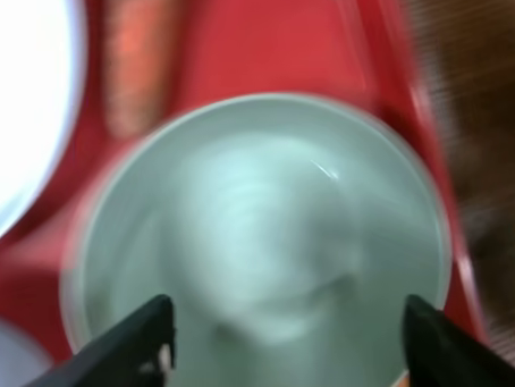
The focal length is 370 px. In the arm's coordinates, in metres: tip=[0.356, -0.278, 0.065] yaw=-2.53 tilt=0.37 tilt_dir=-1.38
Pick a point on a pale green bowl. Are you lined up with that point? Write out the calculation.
Pale green bowl: at (267, 228)
Spot straight below the gripper: (265, 246)
Gap right in the picture ≈ 0.000 m
Gap up in the picture ≈ 0.007 m
Picture right, in the arm's axes = (cos(yaw), sin(yaw)) = (cos(-2.53), sin(-2.53)) = (-0.819, -0.574)
Picture up, in the arm's axes = (-sin(yaw), cos(yaw)) = (0.574, -0.819)
Move = gap right × picture right + gap up × picture up = 0.000 × (-0.819, -0.574) + 0.007 × (0.574, -0.819) = (0.004, -0.006) m
Goal = tip + move = (0.356, -0.278) + (0.004, -0.006) = (0.360, -0.284) m
Length of the move = √(0.004² + (-0.006)²) = 0.007 m
Lined up (within 0.02 m)? 0.007 < 0.02, so yes
